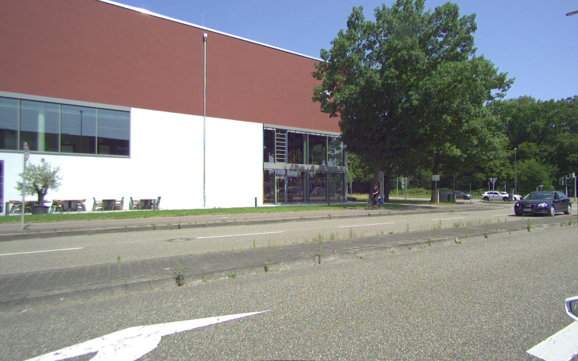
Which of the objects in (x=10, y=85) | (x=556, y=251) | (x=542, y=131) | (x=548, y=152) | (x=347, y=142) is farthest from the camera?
(x=542, y=131)

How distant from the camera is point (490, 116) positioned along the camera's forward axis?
33.5 meters

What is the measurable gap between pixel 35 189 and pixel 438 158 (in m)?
42.3

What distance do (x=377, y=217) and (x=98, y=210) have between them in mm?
15649

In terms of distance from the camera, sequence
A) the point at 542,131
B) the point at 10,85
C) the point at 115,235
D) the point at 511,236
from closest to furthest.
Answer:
the point at 511,236, the point at 115,235, the point at 10,85, the point at 542,131

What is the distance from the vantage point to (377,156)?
2528 centimetres

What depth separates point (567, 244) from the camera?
292 inches

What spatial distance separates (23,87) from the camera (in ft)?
61.3

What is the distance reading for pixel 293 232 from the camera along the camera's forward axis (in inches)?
386

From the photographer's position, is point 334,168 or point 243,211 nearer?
point 243,211

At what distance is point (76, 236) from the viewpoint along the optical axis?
9.66m

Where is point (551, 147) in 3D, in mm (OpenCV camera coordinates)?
(57946, -7516, 65837)

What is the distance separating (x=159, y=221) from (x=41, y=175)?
28.2 ft

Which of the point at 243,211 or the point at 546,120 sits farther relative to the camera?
the point at 546,120

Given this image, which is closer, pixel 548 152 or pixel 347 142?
pixel 347 142

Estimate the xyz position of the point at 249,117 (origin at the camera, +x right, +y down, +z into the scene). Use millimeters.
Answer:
(-3714, -5584, 26495)

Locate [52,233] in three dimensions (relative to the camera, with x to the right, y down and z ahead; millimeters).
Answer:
(-8345, 1701, 10348)

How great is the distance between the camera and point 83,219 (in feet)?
42.2

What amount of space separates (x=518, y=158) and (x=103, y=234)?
8949cm

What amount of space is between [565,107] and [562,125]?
162 inches

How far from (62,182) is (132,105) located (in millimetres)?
6827

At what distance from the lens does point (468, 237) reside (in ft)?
26.1

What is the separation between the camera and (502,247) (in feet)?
22.9
